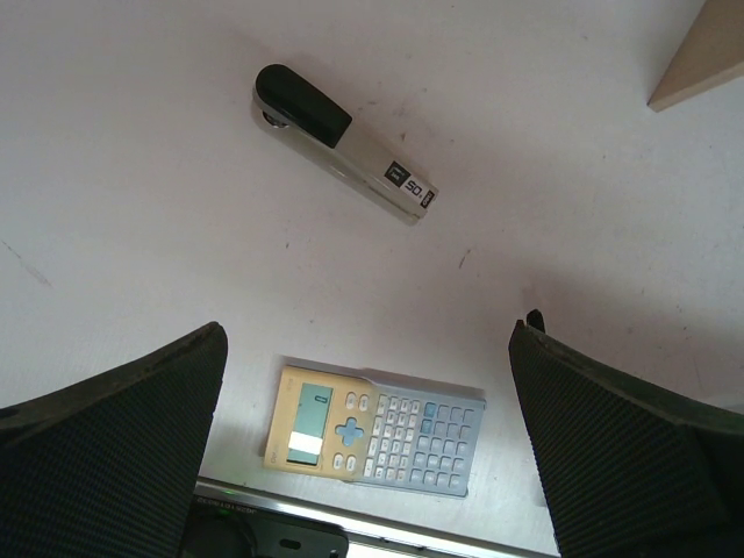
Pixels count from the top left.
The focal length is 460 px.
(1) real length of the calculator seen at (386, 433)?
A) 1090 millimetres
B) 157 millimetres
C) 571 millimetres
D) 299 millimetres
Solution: B
